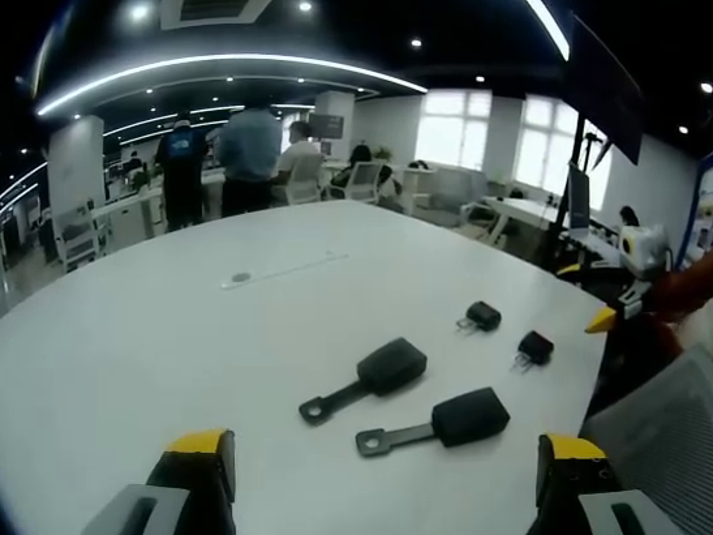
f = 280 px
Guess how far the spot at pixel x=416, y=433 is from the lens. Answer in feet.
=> 0.8 ft
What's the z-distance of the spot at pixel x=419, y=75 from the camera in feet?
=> 14.0 ft
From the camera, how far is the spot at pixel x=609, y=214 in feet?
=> 8.7 ft
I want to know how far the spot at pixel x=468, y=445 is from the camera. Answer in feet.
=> 0.7 ft
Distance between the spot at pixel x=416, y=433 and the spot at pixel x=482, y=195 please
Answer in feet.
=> 9.7 ft
